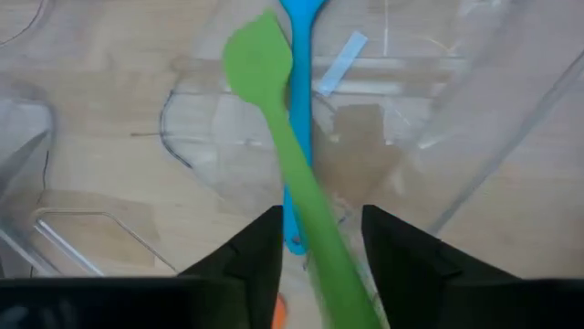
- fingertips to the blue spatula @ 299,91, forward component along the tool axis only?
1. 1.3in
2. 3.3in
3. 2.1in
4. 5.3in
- 2
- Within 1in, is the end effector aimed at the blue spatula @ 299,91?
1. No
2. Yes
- 1
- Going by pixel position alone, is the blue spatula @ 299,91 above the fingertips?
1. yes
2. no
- 1
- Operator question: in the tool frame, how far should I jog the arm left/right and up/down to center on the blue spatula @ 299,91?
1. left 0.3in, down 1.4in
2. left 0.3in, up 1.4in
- 2
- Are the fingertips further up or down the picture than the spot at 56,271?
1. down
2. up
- 2
